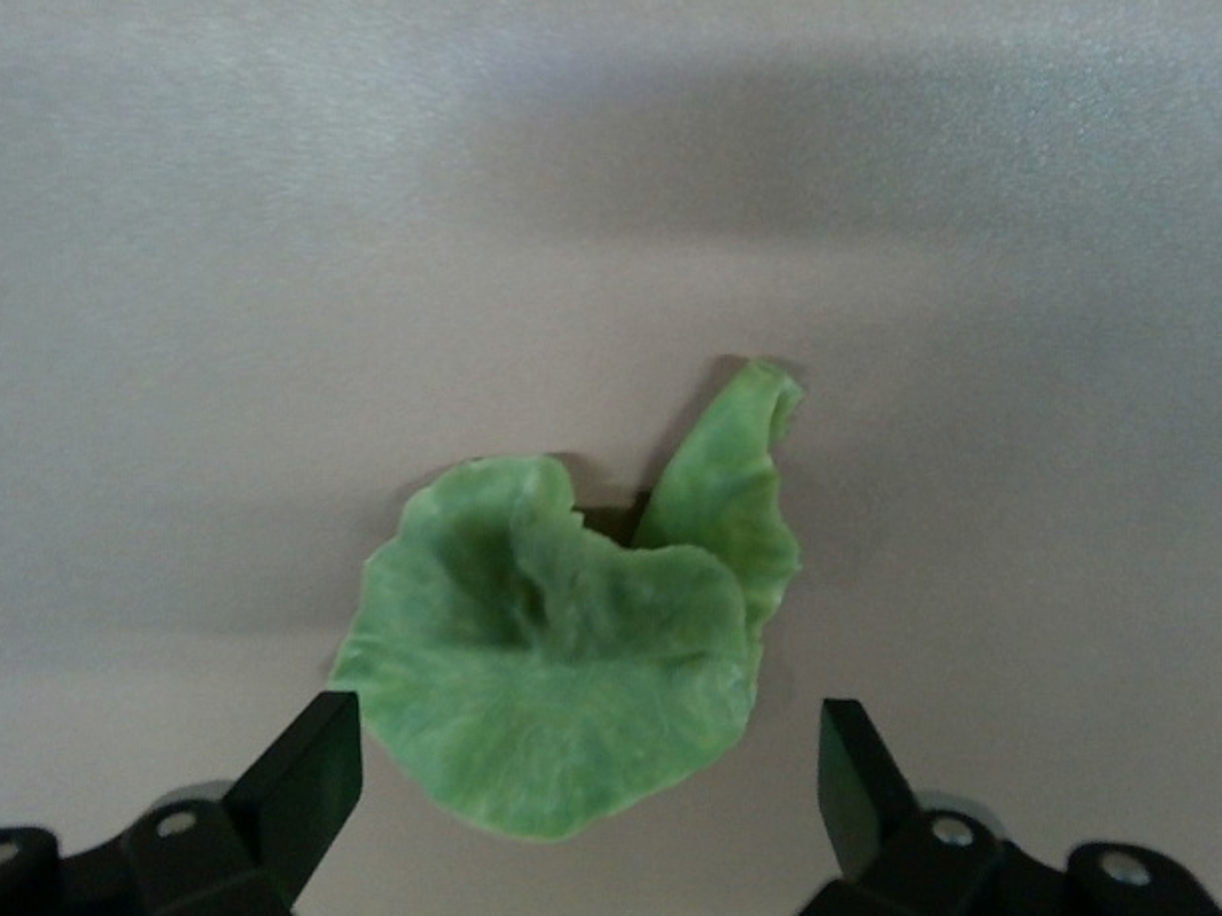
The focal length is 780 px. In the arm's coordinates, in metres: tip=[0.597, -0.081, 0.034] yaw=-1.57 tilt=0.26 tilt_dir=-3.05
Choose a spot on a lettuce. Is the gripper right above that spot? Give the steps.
Lettuce: pixel (564, 655)
Going straight down, the gripper lands at: (593, 700)
Error right in the image ≈ -0.006 m
Error up in the image ≈ 0.009 m
Image right, in the arm's axes = (cos(yaw), sin(yaw)) = (cos(-1.57), sin(-1.57)) = (0.001, -1.000)
Image up, in the arm's axes = (-sin(yaw), cos(yaw)) = (1.000, 0.001)
Move = error right × image right + error up × image up = -0.006 × (0.001, -1.000) + 0.009 × (1.000, 0.001) = (0.009, 0.006) m
New position = tip + move = (0.597, -0.081) + (0.009, 0.006) = (0.606, -0.075) m
Length of the move = √(0.009² + 0.006²) = 0.011 m
Lined up (within 0.02 m)? 0.011 < 0.02, so yes
